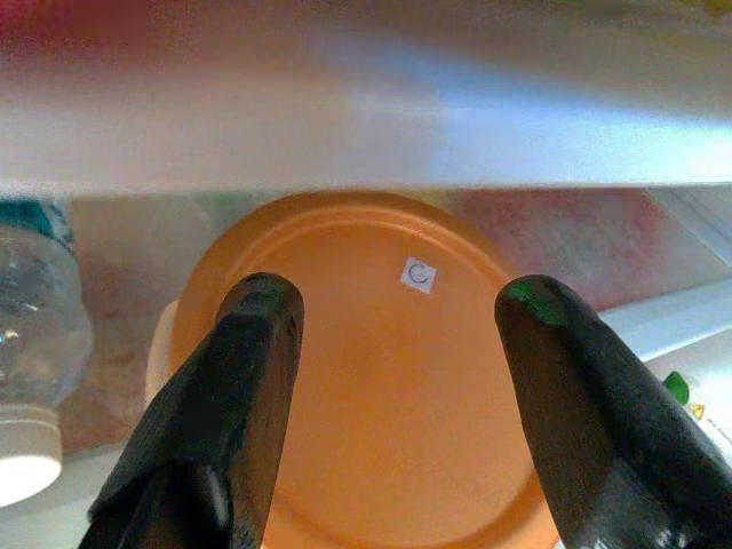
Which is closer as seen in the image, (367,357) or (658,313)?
(367,357)

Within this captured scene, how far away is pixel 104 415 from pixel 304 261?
0.323 ft

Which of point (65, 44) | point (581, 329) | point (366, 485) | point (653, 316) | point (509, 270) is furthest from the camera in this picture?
point (653, 316)

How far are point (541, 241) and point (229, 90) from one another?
339mm

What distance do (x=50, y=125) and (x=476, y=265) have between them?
0.20m

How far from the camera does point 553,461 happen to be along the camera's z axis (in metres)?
0.07

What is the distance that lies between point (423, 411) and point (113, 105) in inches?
6.05

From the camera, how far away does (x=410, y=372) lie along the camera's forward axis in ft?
0.62

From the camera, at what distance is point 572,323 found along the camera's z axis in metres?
0.08

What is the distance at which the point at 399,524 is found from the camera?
155mm

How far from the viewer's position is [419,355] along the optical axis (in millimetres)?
195

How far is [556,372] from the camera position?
2.93 inches

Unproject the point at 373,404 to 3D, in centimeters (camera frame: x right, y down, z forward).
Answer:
(0.0, 4.9, 17.7)

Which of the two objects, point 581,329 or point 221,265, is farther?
point 221,265

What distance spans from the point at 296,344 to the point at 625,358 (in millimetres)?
60

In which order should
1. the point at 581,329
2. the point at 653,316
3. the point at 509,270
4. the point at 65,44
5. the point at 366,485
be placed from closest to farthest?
1. the point at 65,44
2. the point at 581,329
3. the point at 366,485
4. the point at 509,270
5. the point at 653,316

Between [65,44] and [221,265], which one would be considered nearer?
[65,44]

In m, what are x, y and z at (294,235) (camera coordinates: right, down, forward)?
(-0.034, -0.017, 0.200)

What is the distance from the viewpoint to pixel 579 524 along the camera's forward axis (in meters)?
0.07

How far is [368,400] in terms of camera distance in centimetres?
17.7

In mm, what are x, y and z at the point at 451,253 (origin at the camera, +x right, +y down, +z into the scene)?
(38, -10, 227)

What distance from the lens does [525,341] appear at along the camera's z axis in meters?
0.09

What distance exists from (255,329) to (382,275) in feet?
0.46
